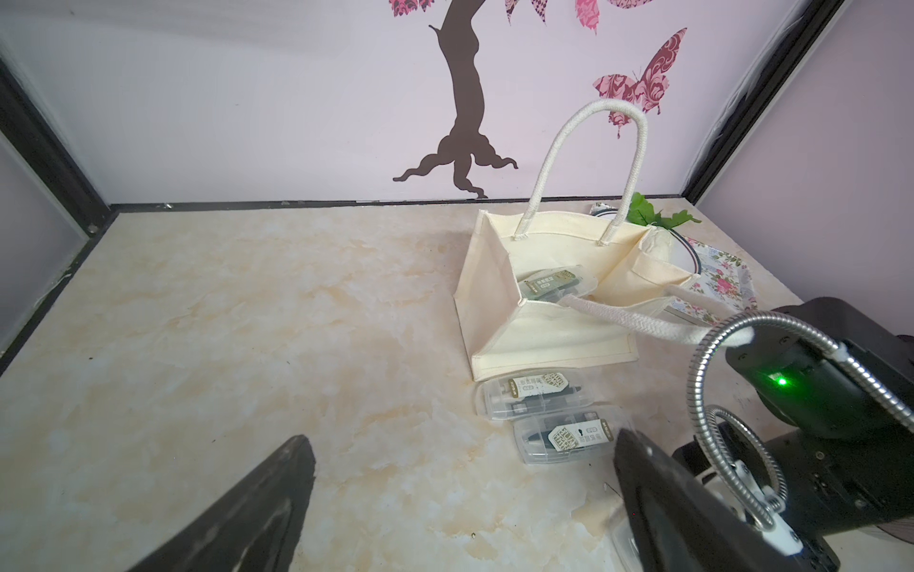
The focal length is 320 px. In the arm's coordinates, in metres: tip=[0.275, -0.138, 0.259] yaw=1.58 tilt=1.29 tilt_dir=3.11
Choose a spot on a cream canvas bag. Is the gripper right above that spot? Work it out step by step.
Cream canvas bag: at (544, 342)
Spot straight below the gripper: (421, 571)
Error right in the image: about 0.123 m
Error up in the image: about 0.182 m
Image right, in the arm's axes = (cos(yaw), sin(yaw)) = (cos(1.58), sin(1.58)) = (-0.009, 1.000)
Image up, in the arm's axes = (-sin(yaw), cos(yaw)) = (-1.000, -0.009)
Move = error right * image right + error up * image up = 0.123 * (-0.009, 1.000) + 0.182 * (-1.000, -0.009) = (-0.183, 0.121) m
Goal = tip + move = (0.275, -0.138) + (-0.183, 0.121) = (0.092, -0.017) m
Distance to move = sqrt((-0.183)^2 + 0.121^2) = 0.219 m
Lined up (within 0.02 m)? 0.219 >= 0.02, so no
